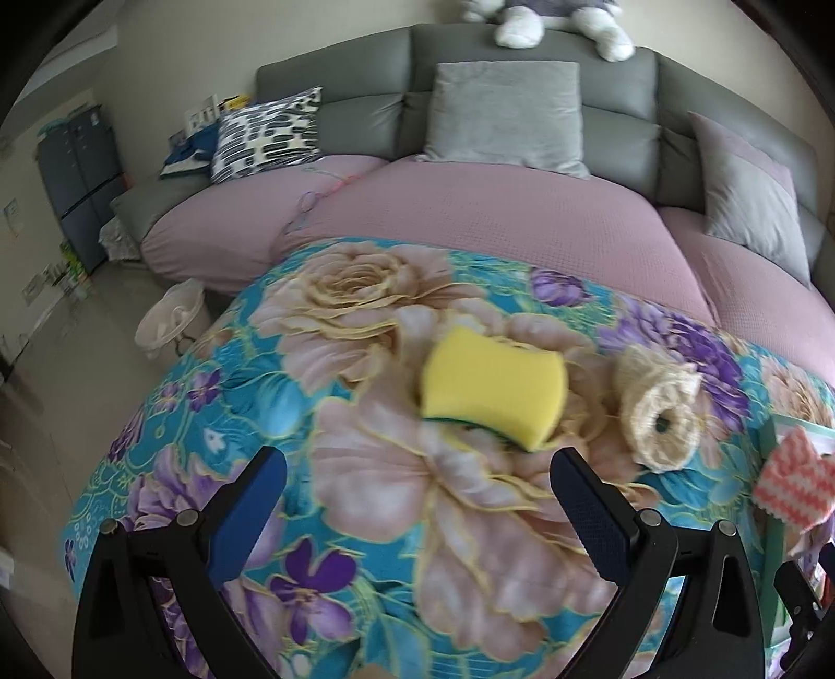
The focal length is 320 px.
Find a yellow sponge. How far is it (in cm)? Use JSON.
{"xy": [493, 389], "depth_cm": 20.8}
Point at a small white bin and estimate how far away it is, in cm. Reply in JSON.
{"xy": [167, 324], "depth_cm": 67.0}
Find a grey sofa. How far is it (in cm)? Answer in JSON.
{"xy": [619, 139], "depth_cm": 56.5}
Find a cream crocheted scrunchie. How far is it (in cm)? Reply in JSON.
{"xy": [658, 410], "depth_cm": 19.0}
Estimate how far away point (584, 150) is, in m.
0.60
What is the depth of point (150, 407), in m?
0.25
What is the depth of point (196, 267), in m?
0.69
